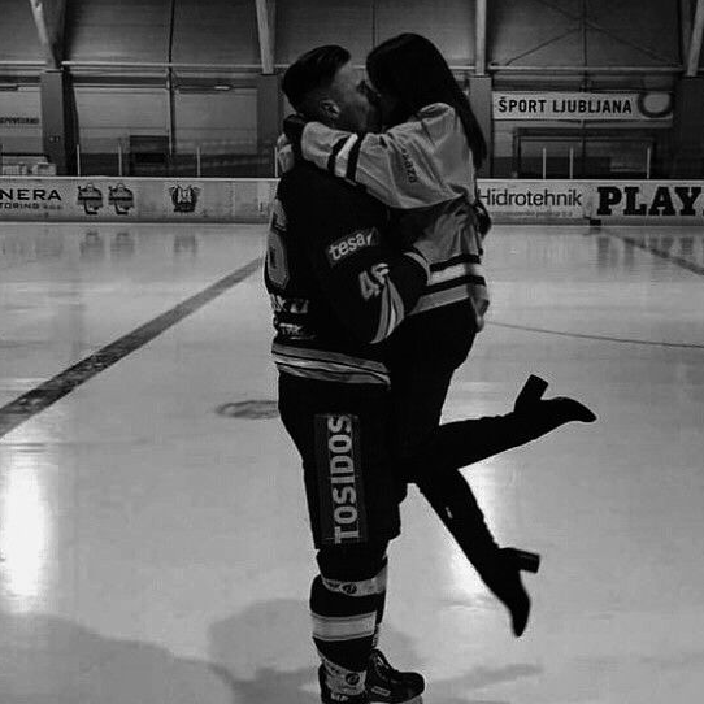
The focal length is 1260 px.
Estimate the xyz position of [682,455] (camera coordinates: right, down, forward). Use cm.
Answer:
(152, 47, 576)

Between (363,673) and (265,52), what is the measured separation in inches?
1160

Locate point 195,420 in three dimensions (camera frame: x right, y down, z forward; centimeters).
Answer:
(-81, 35, 652)

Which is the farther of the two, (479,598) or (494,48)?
(494,48)

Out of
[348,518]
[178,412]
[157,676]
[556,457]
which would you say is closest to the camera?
[348,518]

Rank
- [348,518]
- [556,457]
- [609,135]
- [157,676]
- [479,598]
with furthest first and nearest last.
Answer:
[609,135] → [556,457] → [479,598] → [157,676] → [348,518]

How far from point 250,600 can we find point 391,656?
608 mm

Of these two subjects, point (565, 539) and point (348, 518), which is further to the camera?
point (565, 539)

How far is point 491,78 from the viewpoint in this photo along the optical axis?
104 ft

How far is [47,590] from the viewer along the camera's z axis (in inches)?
154

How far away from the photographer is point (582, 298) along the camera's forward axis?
12.4 m

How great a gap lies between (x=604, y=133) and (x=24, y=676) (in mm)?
30410

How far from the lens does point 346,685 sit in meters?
2.77

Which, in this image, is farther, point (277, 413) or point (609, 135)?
point (609, 135)

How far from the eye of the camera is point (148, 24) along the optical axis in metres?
32.6

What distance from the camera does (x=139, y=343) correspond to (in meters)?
9.33

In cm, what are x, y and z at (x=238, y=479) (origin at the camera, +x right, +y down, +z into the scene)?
(-48, 54, 529)

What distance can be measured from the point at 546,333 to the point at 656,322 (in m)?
1.20

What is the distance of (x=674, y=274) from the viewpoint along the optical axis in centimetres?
1495

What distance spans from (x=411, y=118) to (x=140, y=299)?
9585mm

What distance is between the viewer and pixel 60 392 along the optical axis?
24.0 feet

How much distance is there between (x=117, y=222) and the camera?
2578 centimetres

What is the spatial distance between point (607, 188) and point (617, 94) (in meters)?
6.72
